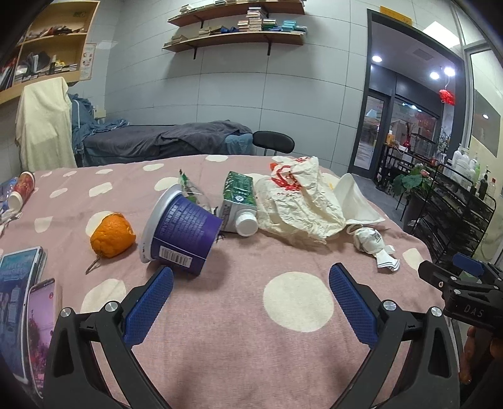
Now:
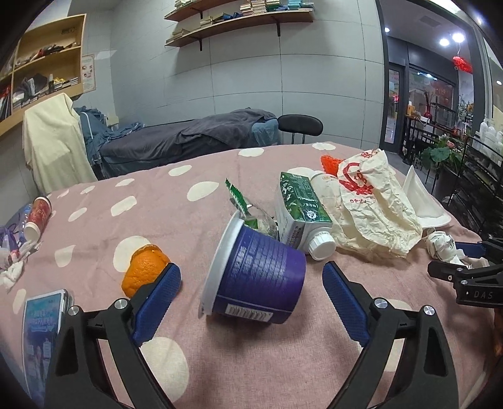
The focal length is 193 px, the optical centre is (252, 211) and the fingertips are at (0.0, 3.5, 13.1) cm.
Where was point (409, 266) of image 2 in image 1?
[330, 253]
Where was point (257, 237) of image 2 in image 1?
[188, 202]
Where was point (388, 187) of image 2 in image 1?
[314, 185]
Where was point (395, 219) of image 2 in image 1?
[319, 213]
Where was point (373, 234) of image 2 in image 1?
[293, 220]
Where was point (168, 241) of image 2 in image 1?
[132, 217]
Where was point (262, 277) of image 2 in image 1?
[185, 227]
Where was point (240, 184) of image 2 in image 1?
[199, 181]
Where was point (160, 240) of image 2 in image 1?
[127, 216]
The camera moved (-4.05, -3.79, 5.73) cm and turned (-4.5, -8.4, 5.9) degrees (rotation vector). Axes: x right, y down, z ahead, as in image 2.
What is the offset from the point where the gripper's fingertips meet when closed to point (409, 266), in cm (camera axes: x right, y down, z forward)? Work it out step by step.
In image 1: (330, 253)
Lens distortion: too large to triangulate
Depth: about 15.8 cm
Right of the camera: about 17.9 cm
Down from the camera: about 6.2 cm
From the fingertips = (right, down, depth) - fingertips = (17.9, 6.2, 15.8) - (0.0, 3.5, 13.1) = (17.9, 2.7, 2.7) cm
Between the fingers? no
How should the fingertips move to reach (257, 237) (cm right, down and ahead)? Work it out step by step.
In image 1: (188, 202)
Lens distortion: small
With the camera's turn undone = (188, 202) rotated by (4.5, 8.4, -5.9) degrees = (217, 192)
Shift in y = 192 - 237 = -45 px
Pixels from centre = 192 - 211 = -19 px
Depth = (focal length * move down - pixels from centre * move ahead) / shift = (193 * (-3.79) - (-19) * 5.73) / (-45) = (-731.47 - (-108.87)) / (-45) = -622.6 / (-45) = 13.8 cm
Right of the camera = (x - centre x) * depth / focal length = (257 - 252) * 13.8 / 193 = 0.4 cm
Down from the camera = (y - centre y) * depth / focal length = (237 - 211) * 13.8 / 193 = 1.9 cm
From the fingertips = (right, down, depth) - fingertips = (0.4, 1.9, 13.8) - (0.0, 3.5, 13.1) = (0.4, -1.6, 0.7) cm
Between the fingers? maybe
